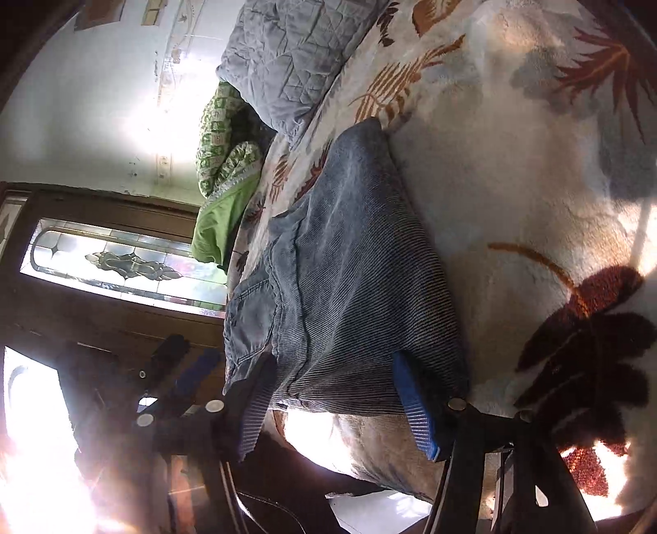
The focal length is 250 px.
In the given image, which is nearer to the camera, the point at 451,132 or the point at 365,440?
the point at 451,132

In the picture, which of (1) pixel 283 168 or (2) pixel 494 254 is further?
(1) pixel 283 168

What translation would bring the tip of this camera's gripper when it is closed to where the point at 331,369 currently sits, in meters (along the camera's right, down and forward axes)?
(-0.002, 0.011, 0.015)

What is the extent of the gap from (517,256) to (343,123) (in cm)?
29.1

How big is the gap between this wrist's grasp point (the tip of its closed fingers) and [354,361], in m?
0.01

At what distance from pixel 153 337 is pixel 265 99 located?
1049 mm

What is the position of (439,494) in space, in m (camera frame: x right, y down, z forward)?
(0.028, 0.053, 0.045)

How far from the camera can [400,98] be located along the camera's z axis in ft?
0.54

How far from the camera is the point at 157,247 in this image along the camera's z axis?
1.06 m

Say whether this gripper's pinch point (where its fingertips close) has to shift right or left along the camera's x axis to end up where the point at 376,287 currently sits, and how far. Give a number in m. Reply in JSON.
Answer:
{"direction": "right", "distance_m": 0.021}

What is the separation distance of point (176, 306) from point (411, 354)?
122.2cm

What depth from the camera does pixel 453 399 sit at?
0.08 meters

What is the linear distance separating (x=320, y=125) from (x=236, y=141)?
1.470ft

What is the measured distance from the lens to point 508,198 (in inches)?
3.22

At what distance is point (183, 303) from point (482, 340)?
125.5 centimetres

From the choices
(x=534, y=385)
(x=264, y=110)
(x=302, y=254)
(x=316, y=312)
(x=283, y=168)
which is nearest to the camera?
(x=534, y=385)

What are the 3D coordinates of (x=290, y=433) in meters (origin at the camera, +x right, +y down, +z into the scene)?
(-0.050, 0.169, 0.259)

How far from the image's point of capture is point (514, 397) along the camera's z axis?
7.2 centimetres

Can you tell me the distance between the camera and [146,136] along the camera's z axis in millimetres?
802

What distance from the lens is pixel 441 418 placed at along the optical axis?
0.226 ft

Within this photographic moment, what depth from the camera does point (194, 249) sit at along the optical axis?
2.511ft

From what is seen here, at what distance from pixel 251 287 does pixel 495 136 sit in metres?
0.36

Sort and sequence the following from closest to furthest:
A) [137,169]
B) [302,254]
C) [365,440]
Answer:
[365,440] → [302,254] → [137,169]

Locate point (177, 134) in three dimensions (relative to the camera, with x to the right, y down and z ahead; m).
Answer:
(-0.734, -0.731, 0.855)

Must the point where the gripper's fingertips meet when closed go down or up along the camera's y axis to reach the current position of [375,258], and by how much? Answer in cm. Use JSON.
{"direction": "up", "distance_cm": 5.3}

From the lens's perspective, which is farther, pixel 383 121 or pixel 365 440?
pixel 383 121

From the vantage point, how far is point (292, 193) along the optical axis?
404 mm
